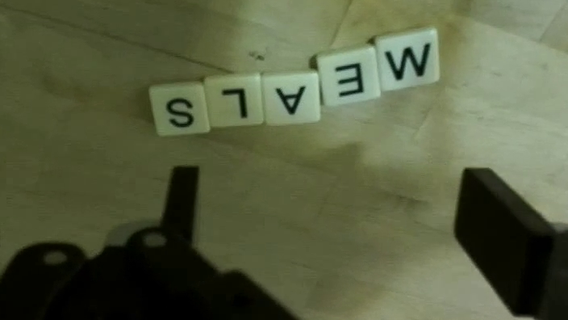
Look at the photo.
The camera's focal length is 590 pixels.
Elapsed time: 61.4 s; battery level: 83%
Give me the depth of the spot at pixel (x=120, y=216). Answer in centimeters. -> Maybe 22.7 cm.
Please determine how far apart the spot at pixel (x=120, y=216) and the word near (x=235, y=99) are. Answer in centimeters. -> I'd say 7.1 cm.
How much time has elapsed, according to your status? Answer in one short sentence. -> The elapsed time is 61.4 s.
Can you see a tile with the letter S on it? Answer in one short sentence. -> Yes, there is a tile with the letter S on it.
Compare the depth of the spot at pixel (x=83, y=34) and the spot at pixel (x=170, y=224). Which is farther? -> The farther one is the spot at pixel (x=83, y=34).
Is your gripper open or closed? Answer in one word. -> Open
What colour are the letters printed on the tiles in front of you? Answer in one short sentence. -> The letters on the tiles are black.
